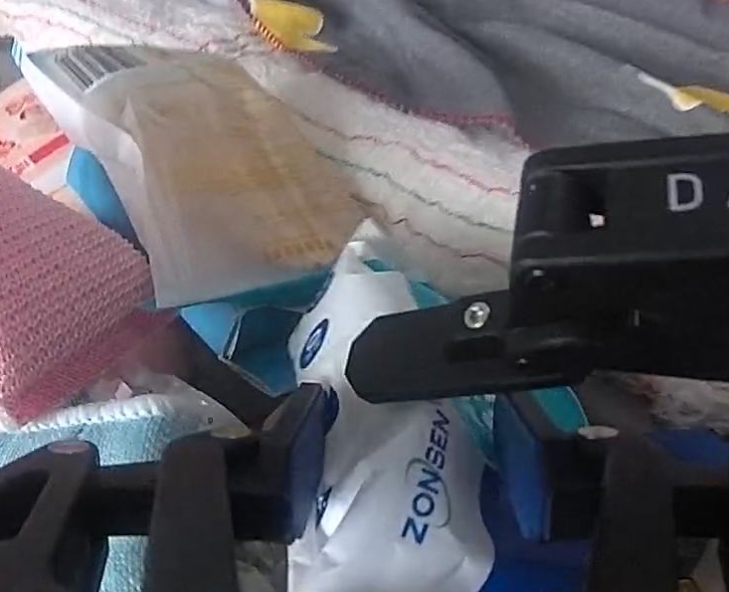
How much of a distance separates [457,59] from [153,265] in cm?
18.7

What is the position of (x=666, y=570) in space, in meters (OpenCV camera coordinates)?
(0.030, 0.029, 0.068)

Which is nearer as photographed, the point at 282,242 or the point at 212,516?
the point at 212,516

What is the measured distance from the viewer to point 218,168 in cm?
23.3

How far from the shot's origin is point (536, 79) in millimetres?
327

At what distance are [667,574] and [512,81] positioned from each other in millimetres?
284

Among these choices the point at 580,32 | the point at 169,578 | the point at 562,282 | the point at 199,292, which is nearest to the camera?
the point at 169,578

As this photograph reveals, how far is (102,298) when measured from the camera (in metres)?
0.172

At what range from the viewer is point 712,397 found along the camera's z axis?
8.33 inches

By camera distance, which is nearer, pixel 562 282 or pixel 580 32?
pixel 562 282

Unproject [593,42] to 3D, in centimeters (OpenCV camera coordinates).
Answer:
(11.9, -13.2, 36.1)

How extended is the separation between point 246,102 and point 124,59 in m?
0.047

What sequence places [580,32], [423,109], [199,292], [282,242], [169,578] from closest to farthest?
[169,578] → [199,292] → [282,242] → [423,109] → [580,32]

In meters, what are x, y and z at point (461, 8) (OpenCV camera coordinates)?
(0.053, -0.157, 0.386)

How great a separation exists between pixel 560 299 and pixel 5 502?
7.9 cm

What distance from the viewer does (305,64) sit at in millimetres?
338

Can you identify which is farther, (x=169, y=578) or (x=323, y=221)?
(x=323, y=221)

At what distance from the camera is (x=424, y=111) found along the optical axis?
0.302 meters

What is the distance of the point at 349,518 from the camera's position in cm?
14.0

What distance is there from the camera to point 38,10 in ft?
1.361

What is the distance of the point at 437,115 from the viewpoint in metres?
0.295

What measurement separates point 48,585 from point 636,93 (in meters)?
0.319
